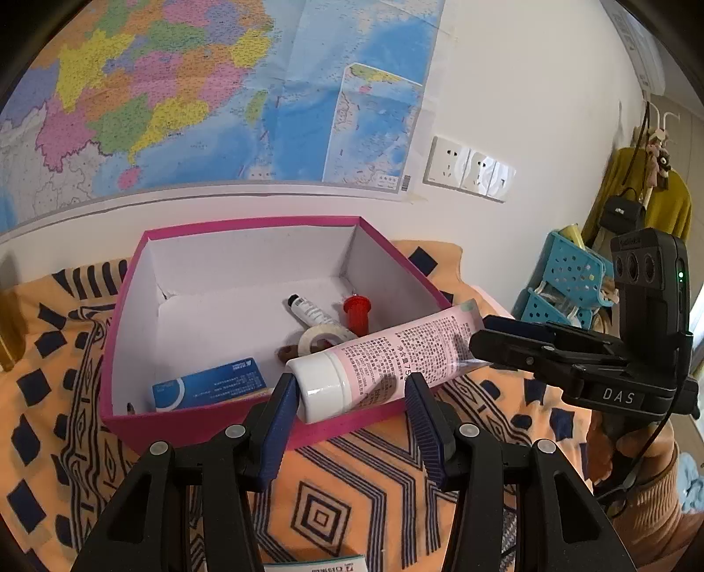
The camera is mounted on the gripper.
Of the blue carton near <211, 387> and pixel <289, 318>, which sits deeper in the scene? Pixel <289, 318> is deeper.
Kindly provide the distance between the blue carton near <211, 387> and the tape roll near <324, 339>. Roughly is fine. Straight line: 129 mm.
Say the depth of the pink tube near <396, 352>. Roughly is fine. Roughly 140 mm.
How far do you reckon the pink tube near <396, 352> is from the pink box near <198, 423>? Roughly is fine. Roughly 120 mm in a straight line.
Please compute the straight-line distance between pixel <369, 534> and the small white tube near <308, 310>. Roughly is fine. The distance is about 249 mm.
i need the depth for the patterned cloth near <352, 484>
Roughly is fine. 199 mm, roughly.
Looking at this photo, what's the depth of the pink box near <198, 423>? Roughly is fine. I'd say 128 mm.
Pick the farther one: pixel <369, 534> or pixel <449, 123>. Pixel <449, 123> is farther.
